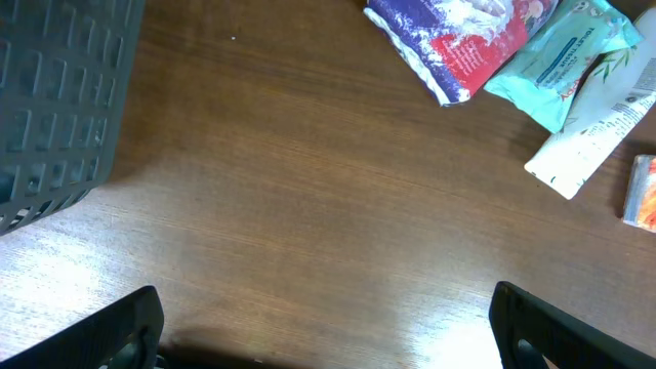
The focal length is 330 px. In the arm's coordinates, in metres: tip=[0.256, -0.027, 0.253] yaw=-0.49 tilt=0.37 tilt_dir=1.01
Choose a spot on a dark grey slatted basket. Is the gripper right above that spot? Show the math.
Dark grey slatted basket: at (67, 39)
Spot straight below the gripper: (320, 195)
Gap right in the image ≈ -0.179 m
Gap up in the image ≈ 0.120 m
Image right, in the arm's axes = (cos(yaw), sin(yaw)) = (cos(-0.49), sin(-0.49)) = (0.882, -0.471)
Image up, in the arm's axes = (-sin(yaw), cos(yaw)) = (0.471, 0.882)
Move = gap right · image right + gap up · image up = -0.179 · (0.882, -0.471) + 0.120 · (0.471, 0.882) = (-0.101, 0.190) m
Goal = tip + move = (0.256, -0.027) + (-0.101, 0.190) = (0.155, 0.163) m
Distance to move = √((-0.101)² + 0.190²) = 0.215 m
Lined up (within 0.02 m)? 0.215 ≥ 0.02, so no
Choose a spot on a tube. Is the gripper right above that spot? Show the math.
Tube: at (616, 98)
Spot straight below the gripper: (320, 195)
Gap right in the image ≈ 0.282 m
Gap up in the image ≈ 0.102 m
Image right, in the arm's axes = (cos(yaw), sin(yaw)) = (cos(-0.49), sin(-0.49)) = (0.882, -0.471)
Image up, in the arm's axes = (-sin(yaw), cos(yaw)) = (0.471, 0.882)
Move = gap right · image right + gap up · image up = 0.282 · (0.882, -0.471) + 0.102 · (0.471, 0.882) = (0.297, -0.043) m
Goal = tip + move = (0.256, -0.027) + (0.297, -0.043) = (0.553, -0.070) m
Distance to move = √(0.297² + (-0.043)²) = 0.300 m
Lined up (within 0.02 m)? 0.300 ≥ 0.02, so no
